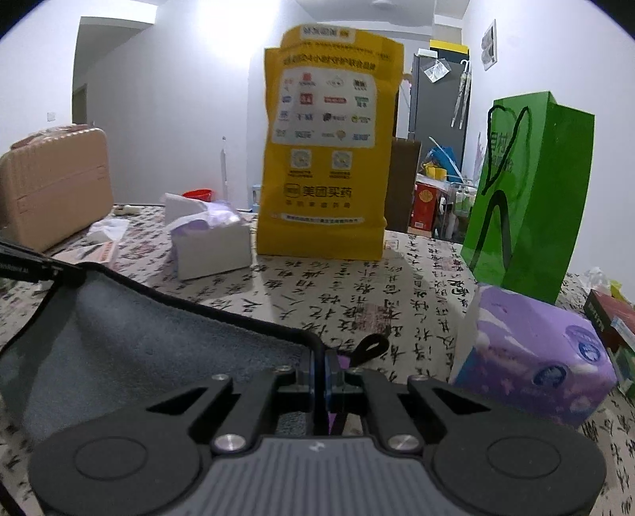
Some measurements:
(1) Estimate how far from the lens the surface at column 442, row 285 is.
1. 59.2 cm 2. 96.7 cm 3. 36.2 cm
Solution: 3
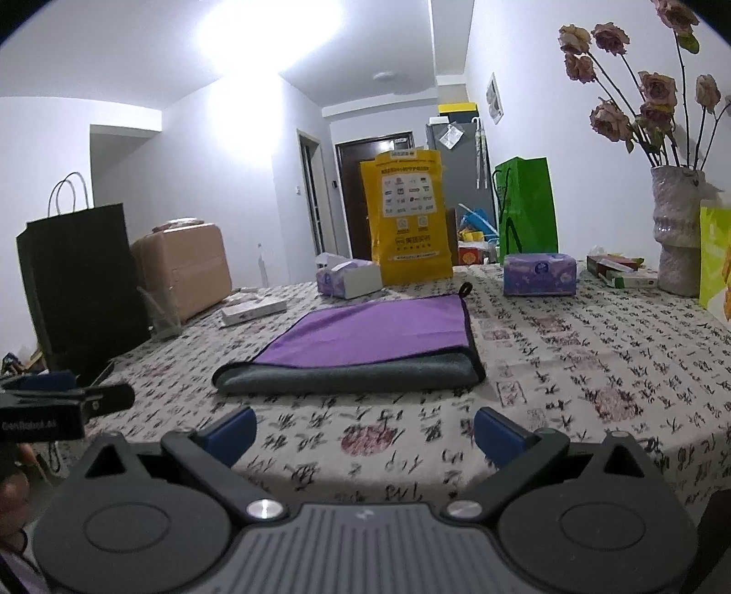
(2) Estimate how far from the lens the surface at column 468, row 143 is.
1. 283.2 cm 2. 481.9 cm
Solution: 1
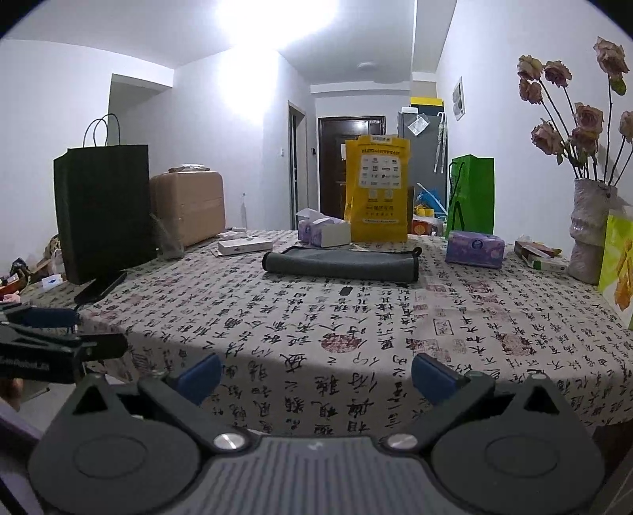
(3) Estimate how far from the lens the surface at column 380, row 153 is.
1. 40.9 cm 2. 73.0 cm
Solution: 2
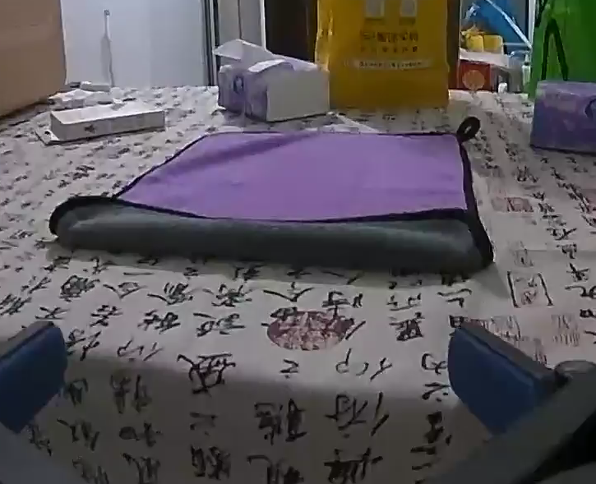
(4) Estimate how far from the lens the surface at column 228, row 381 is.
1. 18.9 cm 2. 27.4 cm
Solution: 2
